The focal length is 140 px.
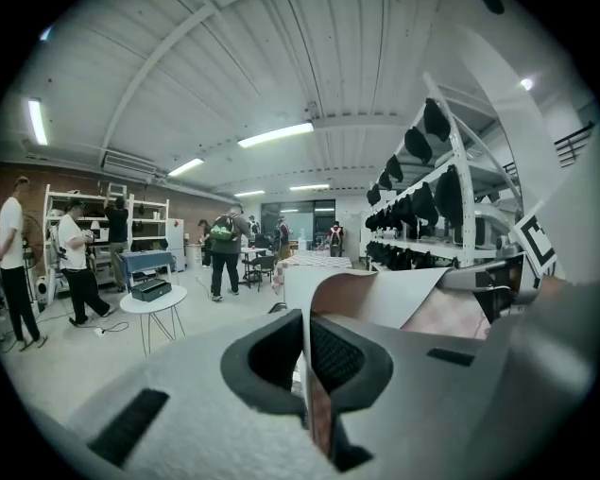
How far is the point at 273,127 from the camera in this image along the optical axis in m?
1.876

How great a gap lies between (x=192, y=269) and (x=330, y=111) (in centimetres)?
478.9

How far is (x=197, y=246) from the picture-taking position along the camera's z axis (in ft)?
12.258

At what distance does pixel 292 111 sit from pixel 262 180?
2643 mm

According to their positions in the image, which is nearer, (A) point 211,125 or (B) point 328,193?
(A) point 211,125

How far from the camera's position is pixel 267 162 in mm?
3086

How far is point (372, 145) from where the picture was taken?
87.48 inches

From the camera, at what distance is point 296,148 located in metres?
2.547

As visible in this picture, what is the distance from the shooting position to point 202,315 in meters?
1.527

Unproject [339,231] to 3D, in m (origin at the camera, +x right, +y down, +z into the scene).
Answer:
(1.229, -0.250, 4.289)

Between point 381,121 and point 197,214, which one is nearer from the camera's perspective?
point 381,121

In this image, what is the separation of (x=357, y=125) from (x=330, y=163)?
1.640 meters

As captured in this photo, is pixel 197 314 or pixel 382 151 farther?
pixel 382 151

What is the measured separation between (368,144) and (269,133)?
1.855 metres

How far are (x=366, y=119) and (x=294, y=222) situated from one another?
3.585 metres

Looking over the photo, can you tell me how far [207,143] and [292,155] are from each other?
67.67 inches

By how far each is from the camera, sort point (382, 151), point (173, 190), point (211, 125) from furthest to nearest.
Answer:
point (173, 190) → point (382, 151) → point (211, 125)

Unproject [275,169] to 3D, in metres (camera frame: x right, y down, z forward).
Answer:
(-0.647, -1.859, 3.479)

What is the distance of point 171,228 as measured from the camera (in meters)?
2.889

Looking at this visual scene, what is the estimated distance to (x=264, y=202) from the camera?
190.80 inches

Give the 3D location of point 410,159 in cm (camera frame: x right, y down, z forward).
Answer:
(104.3, -76.5, 102.9)

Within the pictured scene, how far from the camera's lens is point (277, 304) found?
0.783m

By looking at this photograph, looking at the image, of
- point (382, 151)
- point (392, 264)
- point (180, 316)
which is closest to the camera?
point (392, 264)
